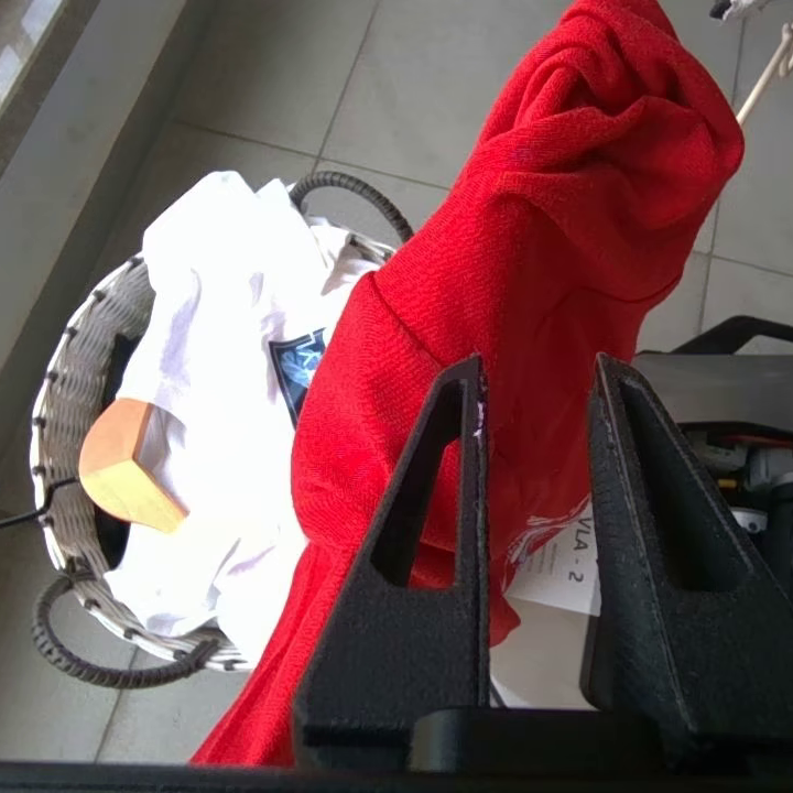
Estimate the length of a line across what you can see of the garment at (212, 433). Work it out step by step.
Real span: about 38.3 cm
Endpoints: (159, 634), (280, 183)
Span in the image = sqrt((280 - 159)^2 + (634 - 183)^2) = 467 px
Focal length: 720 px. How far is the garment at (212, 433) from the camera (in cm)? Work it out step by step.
Depth = focal length * real span / span in the image = 720 * 38.3 / 467 = 59.0 cm
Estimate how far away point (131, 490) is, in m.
0.56
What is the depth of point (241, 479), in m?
0.57
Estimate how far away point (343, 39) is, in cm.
114.6
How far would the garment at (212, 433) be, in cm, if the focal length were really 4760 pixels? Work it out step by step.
Depth = focal length * real span / span in the image = 4760 * 38.3 / 467 = 390.4 cm
